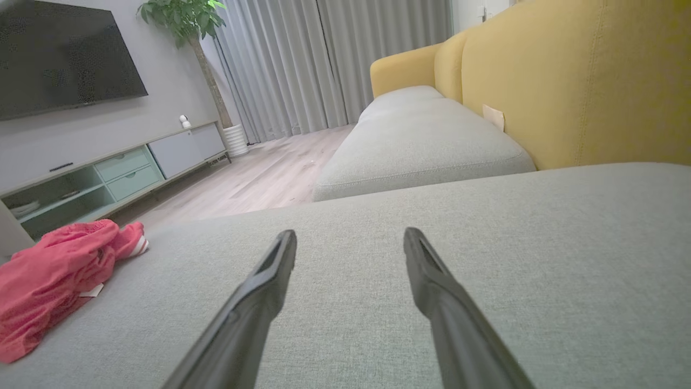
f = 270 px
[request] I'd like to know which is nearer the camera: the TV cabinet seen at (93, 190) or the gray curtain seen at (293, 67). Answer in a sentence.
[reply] The nearer one is the TV cabinet.
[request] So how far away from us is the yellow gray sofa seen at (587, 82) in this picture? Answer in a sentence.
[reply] I'd estimate 459mm.
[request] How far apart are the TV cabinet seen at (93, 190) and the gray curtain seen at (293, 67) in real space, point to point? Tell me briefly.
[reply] Straight line: 2777mm.
